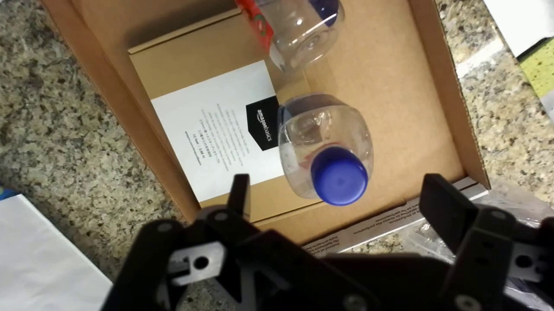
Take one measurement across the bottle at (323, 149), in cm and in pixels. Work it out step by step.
Actual size: about 6.2 cm
Edge pixels: (279, 150), (372, 148)
Apparent size = sqrt((372 - 279)^2 + (150 - 148)^2) = 93 px
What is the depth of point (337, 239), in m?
0.403
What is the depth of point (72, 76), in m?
0.354
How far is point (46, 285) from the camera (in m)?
0.325
